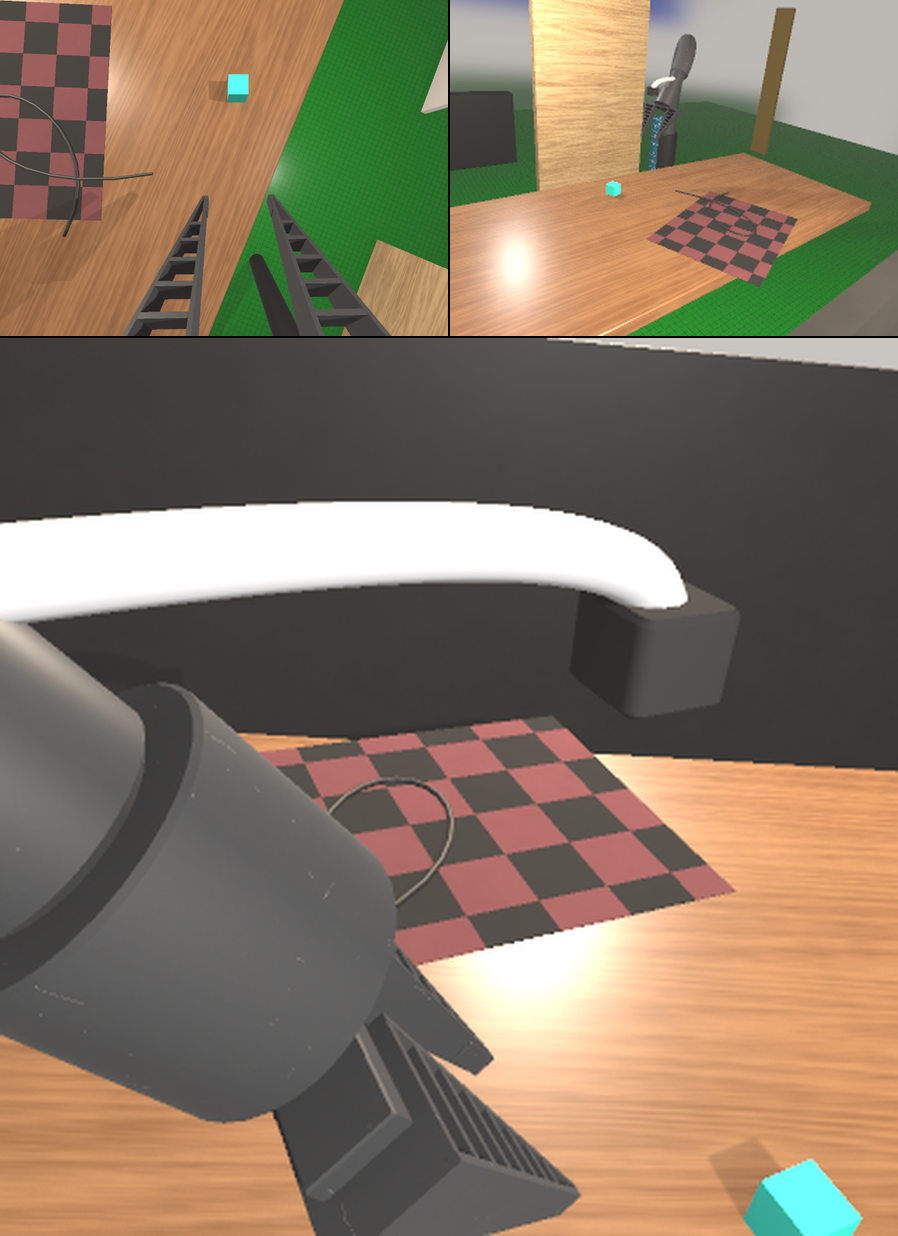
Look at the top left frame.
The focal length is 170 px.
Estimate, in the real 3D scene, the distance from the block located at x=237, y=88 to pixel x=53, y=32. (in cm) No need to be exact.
Approximately 31 cm

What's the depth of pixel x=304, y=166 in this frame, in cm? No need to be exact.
Approximately 100 cm

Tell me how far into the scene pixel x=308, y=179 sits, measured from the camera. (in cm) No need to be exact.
Approximately 100 cm

